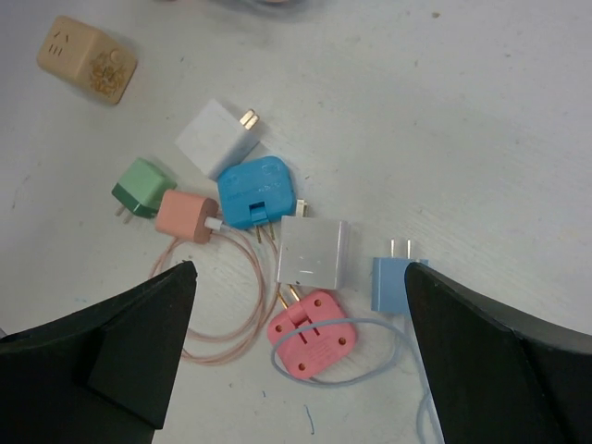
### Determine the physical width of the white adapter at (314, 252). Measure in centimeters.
5.4 centimeters

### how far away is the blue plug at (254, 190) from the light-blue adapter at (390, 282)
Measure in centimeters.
13.8 centimeters

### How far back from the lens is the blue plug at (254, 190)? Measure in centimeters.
31.8 centimeters

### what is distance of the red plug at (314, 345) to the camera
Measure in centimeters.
29.4 centimeters

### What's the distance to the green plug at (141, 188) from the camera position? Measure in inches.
13.2 inches

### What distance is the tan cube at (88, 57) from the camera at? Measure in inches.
13.1 inches

